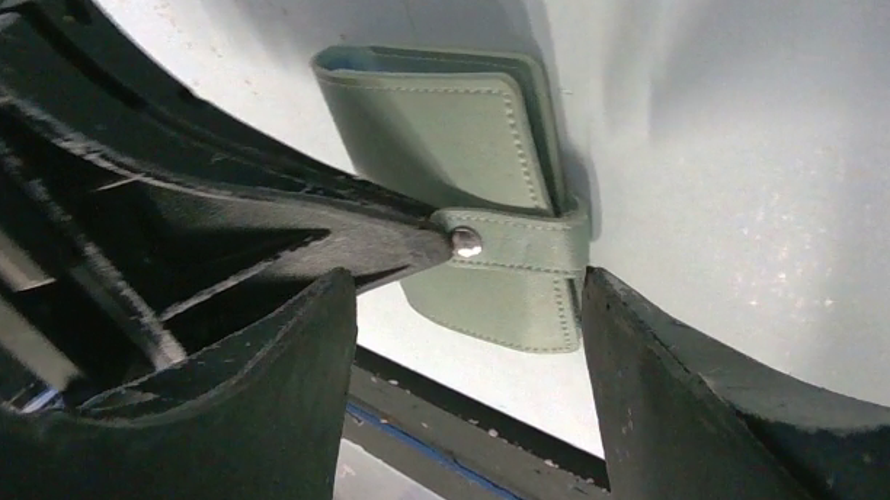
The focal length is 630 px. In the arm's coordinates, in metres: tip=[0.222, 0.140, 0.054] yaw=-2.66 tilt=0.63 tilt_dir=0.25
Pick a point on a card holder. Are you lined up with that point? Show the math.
Card holder: at (452, 132)
Spot straight below the gripper: (536, 204)
Error right in the image ≈ -0.024 m
Error up in the image ≈ 0.016 m
Image right, in the arm's axes = (cos(yaw), sin(yaw)) = (cos(-2.66), sin(-2.66)) = (-0.886, -0.463)
Image up, in the arm's axes = (-sin(yaw), cos(yaw)) = (0.463, -0.886)
Move = error right * image right + error up * image up = -0.024 * (-0.886, -0.463) + 0.016 * (0.463, -0.886) = (0.029, -0.003) m
Goal = tip + move = (0.222, 0.140) + (0.029, -0.003) = (0.251, 0.137) m
Distance to move = sqrt(0.029^2 + (-0.003)^2) = 0.029 m
Lined up (within 0.02 m)? 0.029 >= 0.02, so no
